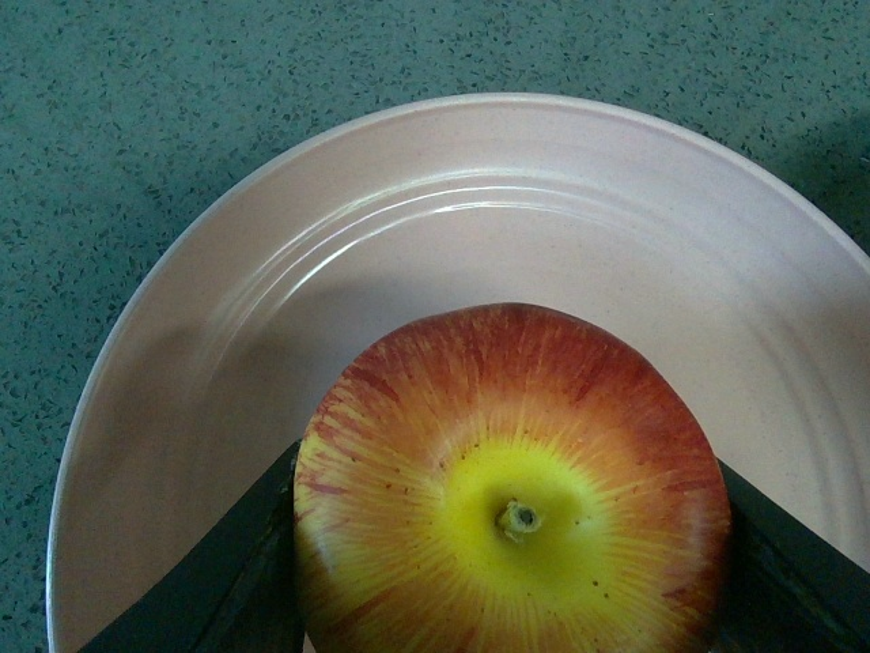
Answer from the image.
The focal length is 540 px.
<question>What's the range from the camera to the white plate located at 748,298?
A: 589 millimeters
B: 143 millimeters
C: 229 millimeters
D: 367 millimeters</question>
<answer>B</answer>
